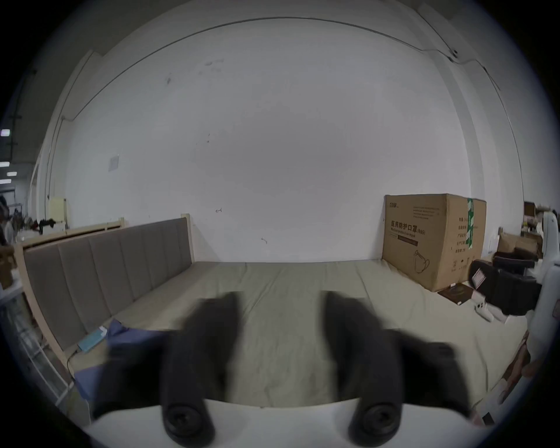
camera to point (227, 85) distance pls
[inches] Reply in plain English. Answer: Point (227, 85) sits 39.3 in from the camera.
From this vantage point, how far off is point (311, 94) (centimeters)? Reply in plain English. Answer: The z-distance from the camera to point (311, 94) is 99.3 cm.
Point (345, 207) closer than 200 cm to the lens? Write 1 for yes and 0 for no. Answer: 1
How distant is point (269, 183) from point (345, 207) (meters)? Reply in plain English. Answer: The Euclidean distance from point (345, 207) to point (269, 183) measures 0.552 m.
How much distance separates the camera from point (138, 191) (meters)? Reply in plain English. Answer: The z-distance from the camera to point (138, 191) is 1.138 m.
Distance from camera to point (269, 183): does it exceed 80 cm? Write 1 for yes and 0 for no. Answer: 1
